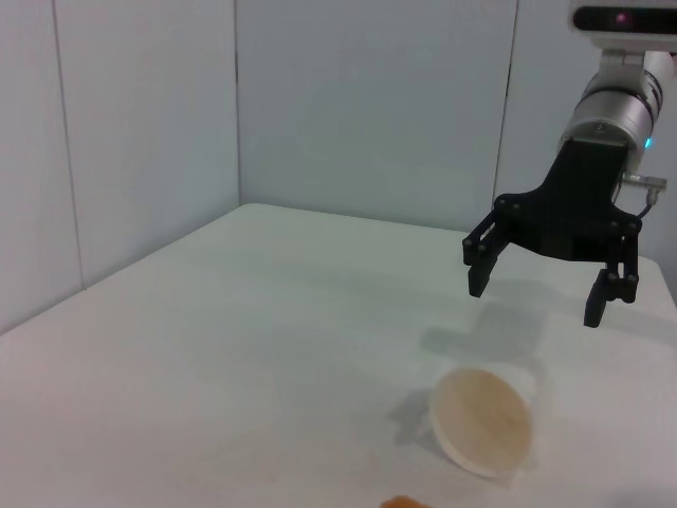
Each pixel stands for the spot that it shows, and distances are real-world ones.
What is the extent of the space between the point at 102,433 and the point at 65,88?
0.33 metres

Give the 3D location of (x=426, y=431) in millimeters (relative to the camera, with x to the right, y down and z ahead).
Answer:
(69, 126, 468)

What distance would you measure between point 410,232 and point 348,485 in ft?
1.73

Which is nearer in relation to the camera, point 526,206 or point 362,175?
point 526,206

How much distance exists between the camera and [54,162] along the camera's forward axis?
0.59 metres

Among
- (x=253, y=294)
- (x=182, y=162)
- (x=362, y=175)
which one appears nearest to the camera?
(x=253, y=294)

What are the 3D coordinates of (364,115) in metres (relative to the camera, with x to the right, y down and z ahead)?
(0.045, -0.193, 0.881)

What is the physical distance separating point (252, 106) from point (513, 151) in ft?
1.20

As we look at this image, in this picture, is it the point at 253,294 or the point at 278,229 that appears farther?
the point at 278,229

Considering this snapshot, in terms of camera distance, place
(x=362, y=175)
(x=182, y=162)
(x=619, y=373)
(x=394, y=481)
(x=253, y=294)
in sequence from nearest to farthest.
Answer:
(x=394, y=481) < (x=619, y=373) < (x=253, y=294) < (x=182, y=162) < (x=362, y=175)

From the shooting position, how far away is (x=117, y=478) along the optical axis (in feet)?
1.32

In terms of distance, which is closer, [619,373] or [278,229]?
[619,373]

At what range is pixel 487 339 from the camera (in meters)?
0.61

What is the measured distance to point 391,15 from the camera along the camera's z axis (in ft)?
2.72

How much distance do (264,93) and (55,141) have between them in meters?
0.38

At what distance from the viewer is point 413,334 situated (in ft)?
1.99

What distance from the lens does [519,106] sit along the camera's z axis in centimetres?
82.0

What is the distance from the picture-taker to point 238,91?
91.7 cm

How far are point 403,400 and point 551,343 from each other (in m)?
0.19

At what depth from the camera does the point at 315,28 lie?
2.822ft

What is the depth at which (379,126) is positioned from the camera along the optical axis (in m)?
0.88

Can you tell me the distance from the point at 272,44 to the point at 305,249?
0.29 metres

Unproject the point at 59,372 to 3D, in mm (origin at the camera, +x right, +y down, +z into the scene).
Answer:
(-214, 91, 513)
